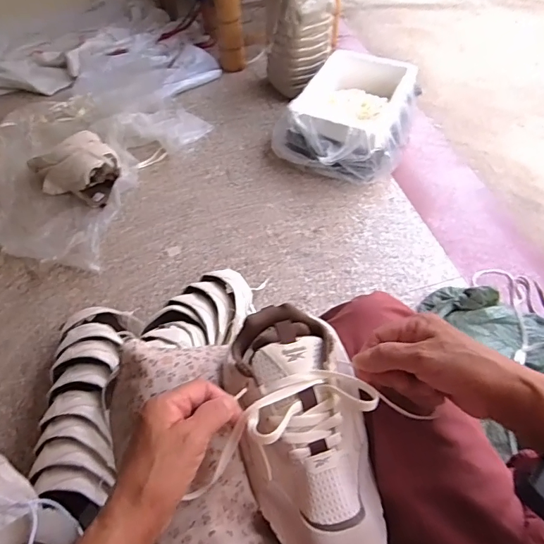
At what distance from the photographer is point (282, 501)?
35.5 cm

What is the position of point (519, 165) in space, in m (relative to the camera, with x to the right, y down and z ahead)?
(0.725, -0.315, 1.234)

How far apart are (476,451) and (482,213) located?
831mm

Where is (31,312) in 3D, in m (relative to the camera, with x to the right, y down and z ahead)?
(-0.549, 0.091, 0.947)

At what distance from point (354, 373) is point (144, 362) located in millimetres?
200

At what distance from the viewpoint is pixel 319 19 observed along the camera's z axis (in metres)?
1.181

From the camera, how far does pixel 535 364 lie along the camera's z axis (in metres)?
0.831

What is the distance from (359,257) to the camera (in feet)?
3.309

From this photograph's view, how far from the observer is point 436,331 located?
350 mm

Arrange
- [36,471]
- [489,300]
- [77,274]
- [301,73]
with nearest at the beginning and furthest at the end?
[36,471], [489,300], [77,274], [301,73]

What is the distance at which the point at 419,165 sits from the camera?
1.196m

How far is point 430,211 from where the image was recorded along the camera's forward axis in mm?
1084

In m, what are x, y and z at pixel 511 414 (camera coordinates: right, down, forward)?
(0.178, 0.106, 0.325)

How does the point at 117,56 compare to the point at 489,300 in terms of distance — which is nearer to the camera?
the point at 489,300

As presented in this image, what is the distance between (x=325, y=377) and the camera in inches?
14.72

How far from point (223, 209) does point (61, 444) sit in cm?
65.1

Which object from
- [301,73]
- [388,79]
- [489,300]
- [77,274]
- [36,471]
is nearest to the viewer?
[36,471]

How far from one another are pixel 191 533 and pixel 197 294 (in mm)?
512

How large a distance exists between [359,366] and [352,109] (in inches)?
39.10

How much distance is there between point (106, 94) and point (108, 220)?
543mm

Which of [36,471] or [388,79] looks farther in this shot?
[388,79]

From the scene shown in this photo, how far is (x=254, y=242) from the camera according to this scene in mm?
1040

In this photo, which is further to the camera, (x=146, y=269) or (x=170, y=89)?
(x=170, y=89)
